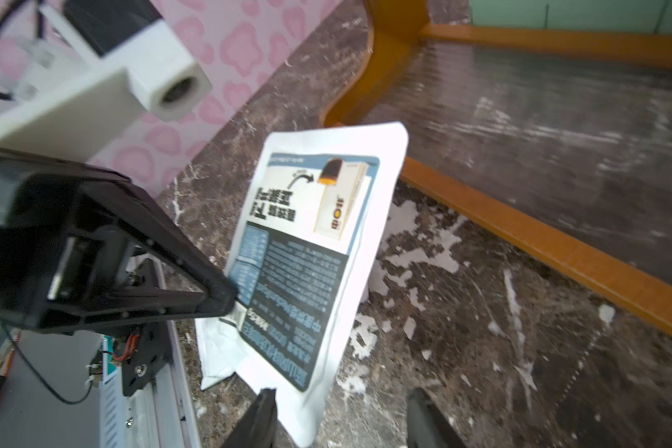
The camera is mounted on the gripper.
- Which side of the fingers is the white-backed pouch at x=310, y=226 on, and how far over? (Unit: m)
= left: 0.015
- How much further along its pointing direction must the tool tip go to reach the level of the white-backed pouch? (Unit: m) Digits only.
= 0.057
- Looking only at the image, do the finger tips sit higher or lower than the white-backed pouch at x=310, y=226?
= lower
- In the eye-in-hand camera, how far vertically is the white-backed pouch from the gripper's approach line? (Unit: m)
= up: 0.038
